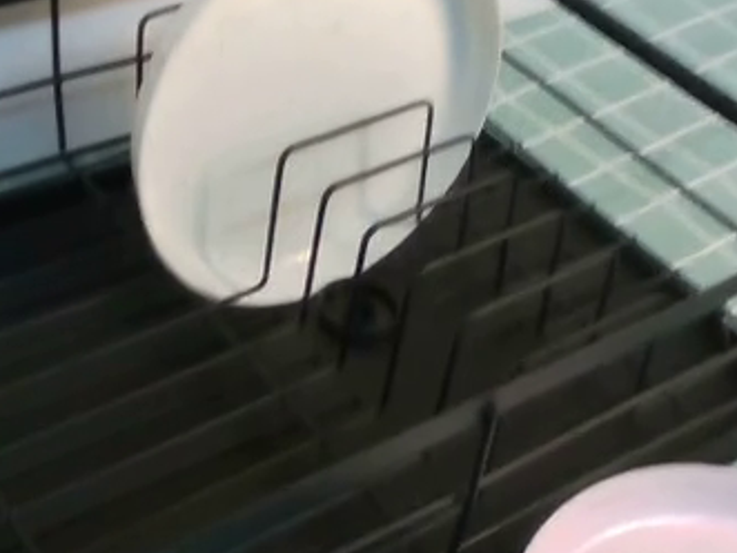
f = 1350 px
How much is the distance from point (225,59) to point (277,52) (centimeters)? Straight line: 2.3 centimeters.
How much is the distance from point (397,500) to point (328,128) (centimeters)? Straight line: 15.7 centimeters.
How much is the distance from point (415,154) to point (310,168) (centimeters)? Straight line: 4.5 centimeters.
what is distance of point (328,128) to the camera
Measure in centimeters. About 56.8 centimeters.
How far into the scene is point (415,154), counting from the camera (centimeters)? I'd estimate 57.8 centimeters.
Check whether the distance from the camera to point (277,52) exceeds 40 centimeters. Yes
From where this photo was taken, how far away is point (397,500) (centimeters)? Roughly 53.7 centimeters from the viewpoint.
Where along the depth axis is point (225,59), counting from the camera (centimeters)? Its depth is about 52.1 centimeters.
